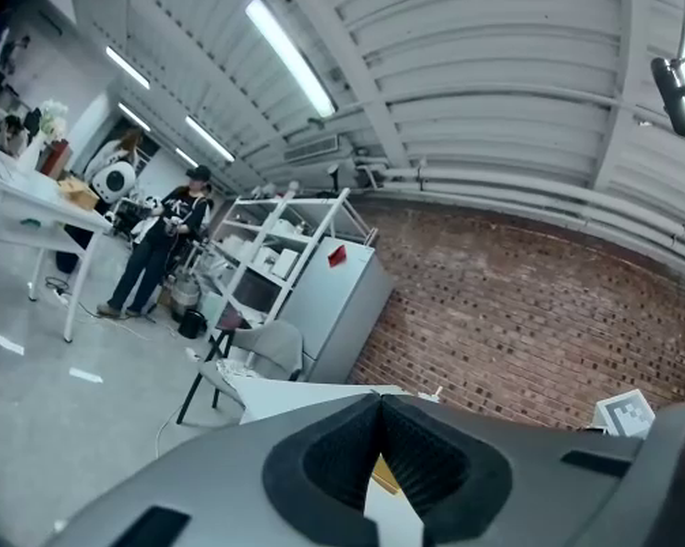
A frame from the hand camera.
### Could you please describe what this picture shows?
A tilted wide-angle view from above a gripper shows a workshop-like room with a brick wall, a white ceiling with strip lights, tables, shelves, a chair and a person in a dark cap standing in the background.

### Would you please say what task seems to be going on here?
Unclear; the gripper isn't visibly holding anything

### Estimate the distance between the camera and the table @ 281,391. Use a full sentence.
The picture puts the table @ 281,391 at a depth of 0.56 metres.

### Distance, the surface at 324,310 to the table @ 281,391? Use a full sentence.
The distance of the surface at 324,310 from the table @ 281,391 is about 0.86 metres.

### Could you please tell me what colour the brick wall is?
Reddish brown

